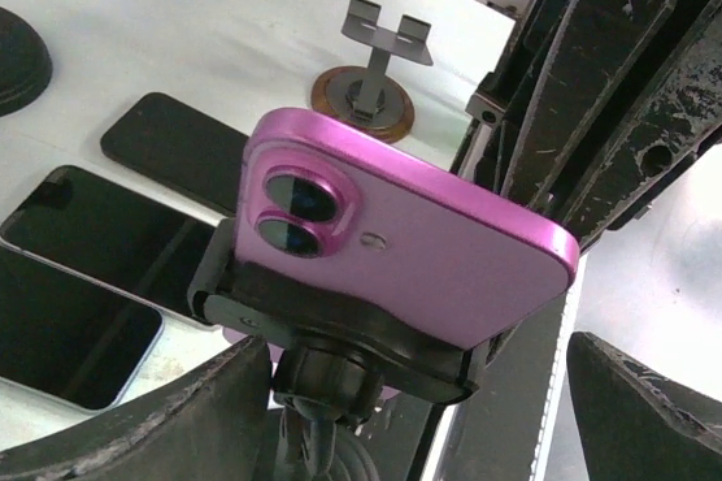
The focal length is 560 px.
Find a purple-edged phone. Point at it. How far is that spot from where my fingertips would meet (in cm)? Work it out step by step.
Where the fingertips would meet: at (418, 343), depth ≈ 14.9 cm
Purple-edged phone: at (364, 222), depth ≈ 11.4 cm
Ahead = object depth − fingertip depth = 11.4 − 14.9 = -3.5 cm
Right of the fingertips ≈ -1.0 cm
Down from the fingertips ≈ -2.9 cm
Straight-line distance = √(ahead² + right² + down²) = √((-3.5)² + (-1.0)² + (-2.9)²) = 4.7 cm
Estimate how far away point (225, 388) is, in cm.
11.2
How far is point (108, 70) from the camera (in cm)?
43.5
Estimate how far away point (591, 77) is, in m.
0.15
